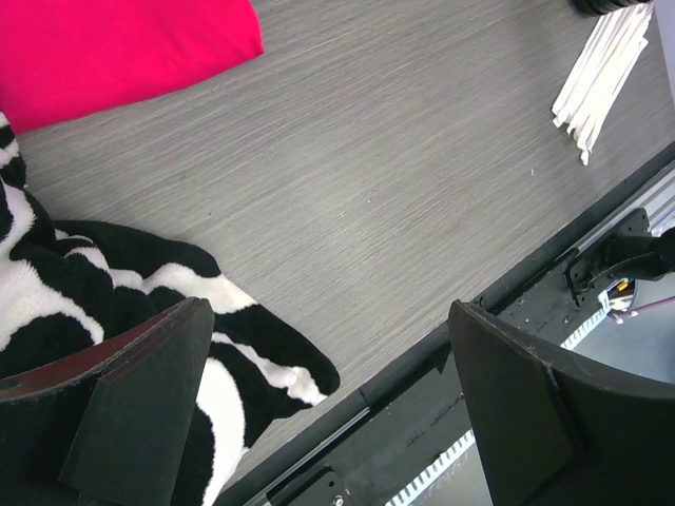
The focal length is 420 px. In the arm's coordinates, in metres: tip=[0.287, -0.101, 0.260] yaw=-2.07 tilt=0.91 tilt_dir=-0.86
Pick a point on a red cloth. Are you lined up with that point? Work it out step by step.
Red cloth: pixel (78, 58)
Going straight down, the gripper lands at: (219, 265)
Gap right in the picture ≈ -0.101 m
Gap up in the picture ≈ 0.154 m
Picture right, in the arm's axes = (cos(yaw), sin(yaw)) = (cos(-2.07), sin(-2.07)) = (-0.479, -0.878)
Picture up, in the arm's axes = (-sin(yaw), cos(yaw)) = (0.878, -0.479)
Move = gap right * picture right + gap up * picture up = -0.101 * (-0.479, -0.878) + 0.154 * (0.878, -0.479) = (0.184, 0.015) m
Target = tip + move = (0.287, -0.101) + (0.184, 0.015) = (0.471, -0.086) m
Distance to move = sqrt(0.184^2 + 0.015^2) = 0.185 m
Lined up (within 0.02 m)? 0.185 >= 0.02, so no
